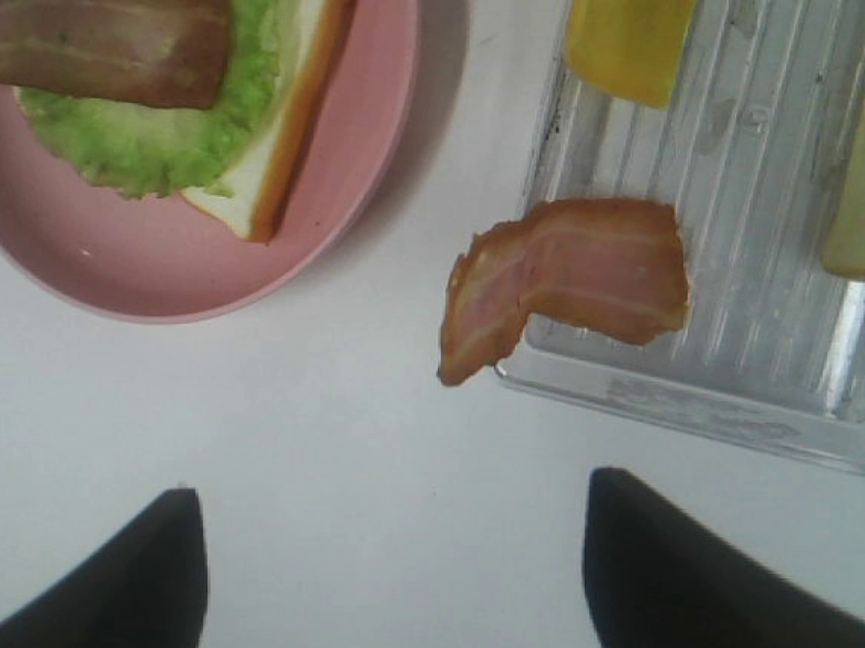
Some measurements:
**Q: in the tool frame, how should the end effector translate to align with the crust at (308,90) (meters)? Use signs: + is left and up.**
(0.023, 0.057)

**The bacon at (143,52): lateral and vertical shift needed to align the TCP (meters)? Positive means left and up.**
(0.083, 0.070)

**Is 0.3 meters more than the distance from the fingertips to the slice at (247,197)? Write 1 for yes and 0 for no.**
1

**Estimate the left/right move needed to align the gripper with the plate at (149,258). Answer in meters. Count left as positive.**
0.091

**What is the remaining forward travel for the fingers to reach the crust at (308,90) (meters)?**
0.190

